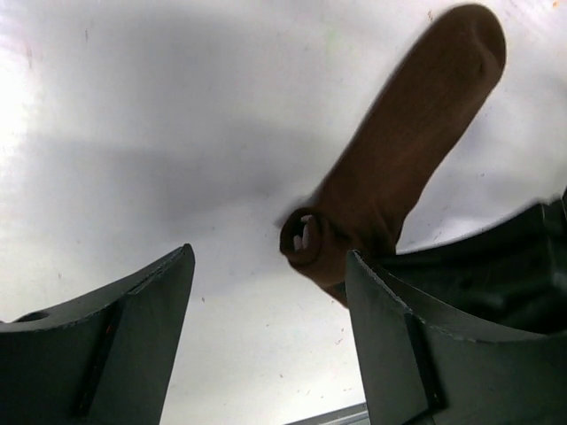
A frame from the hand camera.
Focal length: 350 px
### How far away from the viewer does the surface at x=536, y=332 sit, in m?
About 0.161 m.

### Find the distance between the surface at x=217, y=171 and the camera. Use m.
About 0.176 m.

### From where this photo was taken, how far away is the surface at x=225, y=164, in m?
About 0.176 m.

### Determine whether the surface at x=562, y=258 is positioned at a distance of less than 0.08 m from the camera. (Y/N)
N.

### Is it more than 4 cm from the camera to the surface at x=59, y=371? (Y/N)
Y.

